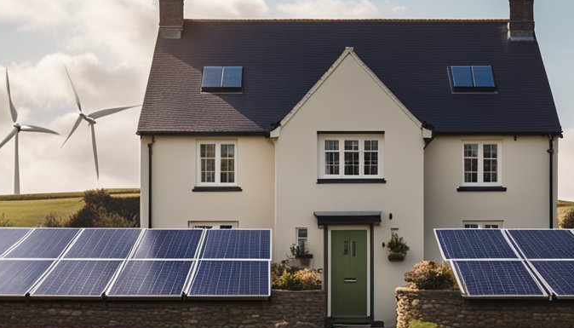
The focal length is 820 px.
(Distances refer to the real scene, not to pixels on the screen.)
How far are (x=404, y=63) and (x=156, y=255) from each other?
13104mm

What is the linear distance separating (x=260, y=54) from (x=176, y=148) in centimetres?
555

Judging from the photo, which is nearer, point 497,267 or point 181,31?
point 497,267

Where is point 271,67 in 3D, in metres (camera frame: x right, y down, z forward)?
(-0.60, -3.70, 31.52)

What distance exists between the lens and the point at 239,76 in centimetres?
3093

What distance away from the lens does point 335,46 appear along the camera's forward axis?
3246cm

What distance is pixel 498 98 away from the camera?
3037 cm

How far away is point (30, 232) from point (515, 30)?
19.8 m

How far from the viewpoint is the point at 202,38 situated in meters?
32.6

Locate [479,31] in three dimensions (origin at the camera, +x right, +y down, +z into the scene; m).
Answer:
(7.79, -5.35, 33.05)

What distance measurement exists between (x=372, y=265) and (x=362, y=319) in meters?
1.76

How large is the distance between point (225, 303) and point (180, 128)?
355 inches

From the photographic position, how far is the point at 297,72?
31.3 meters

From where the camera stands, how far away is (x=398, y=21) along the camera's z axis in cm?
3347

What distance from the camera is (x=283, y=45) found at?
32.4 meters

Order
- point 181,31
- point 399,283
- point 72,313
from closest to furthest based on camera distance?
1. point 72,313
2. point 399,283
3. point 181,31

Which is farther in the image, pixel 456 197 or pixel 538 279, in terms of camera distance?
pixel 456 197

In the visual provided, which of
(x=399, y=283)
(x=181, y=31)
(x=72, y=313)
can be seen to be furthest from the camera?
(x=181, y=31)

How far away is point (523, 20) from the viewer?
32686mm

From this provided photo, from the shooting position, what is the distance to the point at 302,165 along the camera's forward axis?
2782 cm

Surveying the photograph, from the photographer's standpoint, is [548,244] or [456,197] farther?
[456,197]

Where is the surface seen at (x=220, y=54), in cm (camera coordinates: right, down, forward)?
(-257, -425, 3200)

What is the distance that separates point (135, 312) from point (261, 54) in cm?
1337
